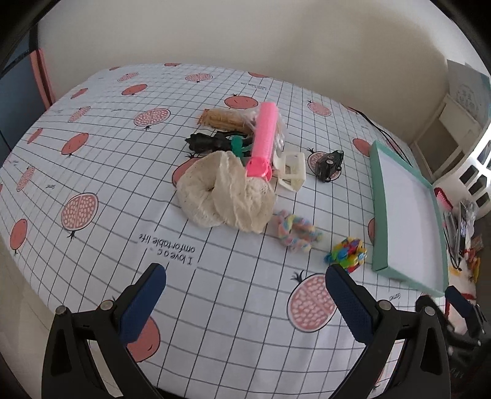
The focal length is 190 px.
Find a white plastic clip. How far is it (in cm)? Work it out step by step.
Location: (291, 172)
Edges: (273, 172), (306, 171)
Size in the image = √((306 - 273)² + (172 - 171)²) = 33 px
Physical size ≈ 4.3 cm
Depth = focal length × physical size / size in the image = 190 × 4.3 / 33 = 24.8 cm
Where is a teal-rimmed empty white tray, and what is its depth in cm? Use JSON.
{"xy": [375, 197], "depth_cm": 26.8}
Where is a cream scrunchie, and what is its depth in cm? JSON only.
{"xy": [221, 193], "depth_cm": 17.7}
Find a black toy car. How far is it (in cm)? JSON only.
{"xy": [329, 165], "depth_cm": 24.4}
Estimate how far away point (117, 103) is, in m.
0.313
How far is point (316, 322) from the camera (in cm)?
16.9
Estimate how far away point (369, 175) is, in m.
0.303
